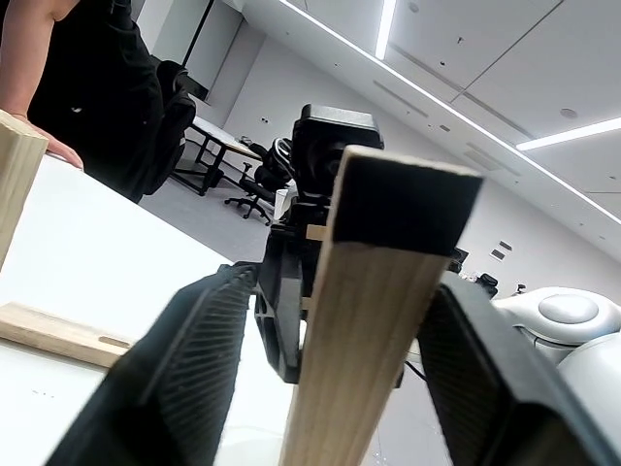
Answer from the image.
Q: How far away from the viewer does the spot at (72,348) sit? I need it in millimetres. A rough figure will do. Digits only.
A: 295
Q: In this picture, how far from the camera is the spot at (336,399)? I need it in millimetres. A rough figure will do. Digits only.
A: 93
Q: Would the spot at (291,355) be more than 60 mm from the camera in this shot? Answer yes or no.
A: Yes
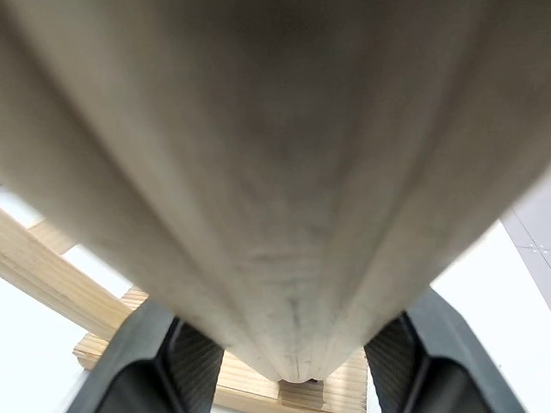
Q: How far away from the viewer does the spot at (509,330) sit? I need it in millimetres. A rough figure will do. Digits only.
A: 208
Q: In this picture, how far from the camera is the spot at (505,292)? I need it in millimetres. A rough figure will do. Digits only.
A: 237
Q: Would the spot at (31,318) be more than 400 mm from the camera in this shot? Answer yes or no.
A: No
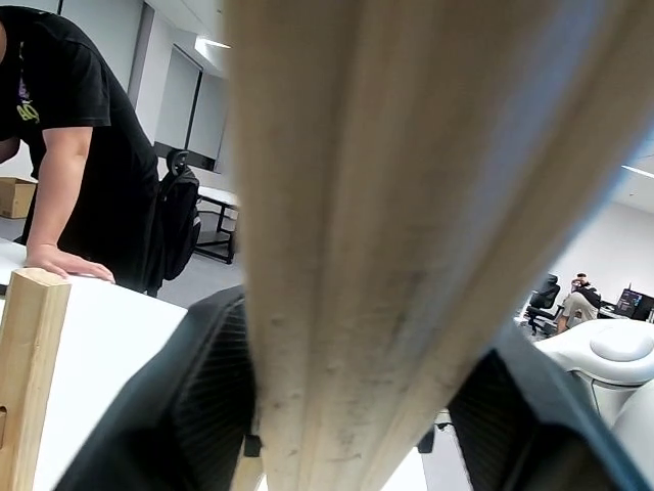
Q: How far away from the viewer does the spot at (307,103) sit? I need it in millimetres. A rough figure will do. Digits only.
A: 39
Q: In this picture, how far from the camera is the spot at (327,453)? I need it in millimetres. A rough figure will do. Digits only.
A: 74
Q: Would the spot at (429,297) be more than 110 mm from the camera in this shot? Answer yes or no.
A: No
